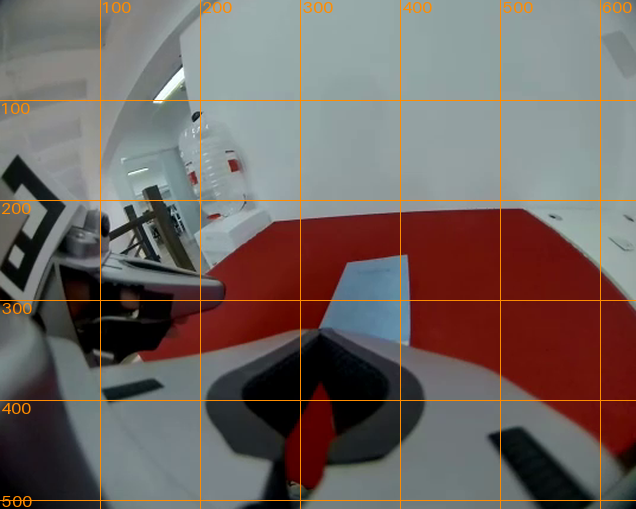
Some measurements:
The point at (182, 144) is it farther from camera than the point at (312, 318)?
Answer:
Yes.
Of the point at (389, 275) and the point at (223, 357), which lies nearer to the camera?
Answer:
point at (223, 357)
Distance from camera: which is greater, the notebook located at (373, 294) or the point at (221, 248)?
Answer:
point at (221, 248)
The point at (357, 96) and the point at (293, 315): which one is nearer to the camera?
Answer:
point at (293, 315)
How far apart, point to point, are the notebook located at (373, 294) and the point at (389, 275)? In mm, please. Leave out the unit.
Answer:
67
